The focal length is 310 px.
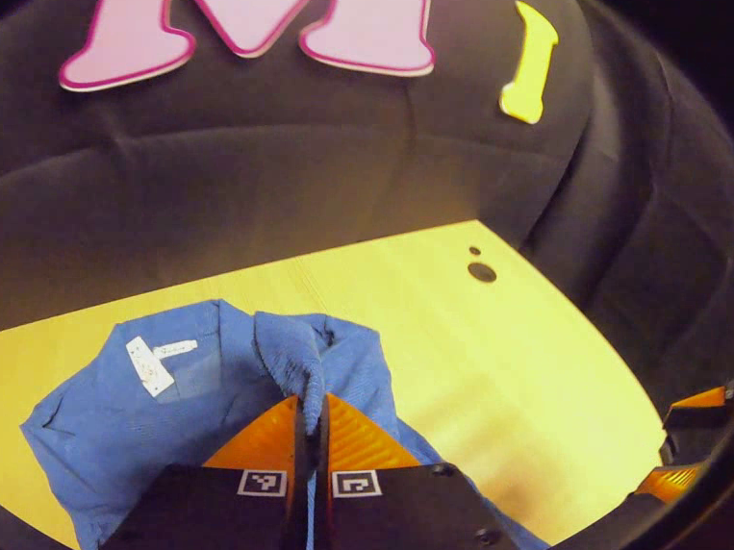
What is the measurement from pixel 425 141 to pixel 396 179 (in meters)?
0.065

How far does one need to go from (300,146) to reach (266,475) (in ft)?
0.912

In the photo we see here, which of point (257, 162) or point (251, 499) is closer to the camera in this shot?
point (251, 499)

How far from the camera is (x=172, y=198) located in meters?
0.227

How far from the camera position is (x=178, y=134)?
0.594ft

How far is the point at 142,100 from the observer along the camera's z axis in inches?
5.53

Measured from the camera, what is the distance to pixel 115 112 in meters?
0.134

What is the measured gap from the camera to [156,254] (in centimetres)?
26.7

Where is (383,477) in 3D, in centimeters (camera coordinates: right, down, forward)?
(0.7, 6.3, 6.8)

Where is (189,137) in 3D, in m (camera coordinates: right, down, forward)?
(-0.132, -0.128, 0.189)

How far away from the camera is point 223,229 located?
0.968 feet

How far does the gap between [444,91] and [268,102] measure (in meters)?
0.189

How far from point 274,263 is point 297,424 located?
1.030 ft

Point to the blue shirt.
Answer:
(147, 411)

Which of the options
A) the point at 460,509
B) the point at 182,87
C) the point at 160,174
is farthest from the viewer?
the point at 160,174

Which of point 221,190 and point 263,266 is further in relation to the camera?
point 263,266

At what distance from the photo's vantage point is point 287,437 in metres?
0.092

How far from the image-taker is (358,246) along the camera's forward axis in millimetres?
451
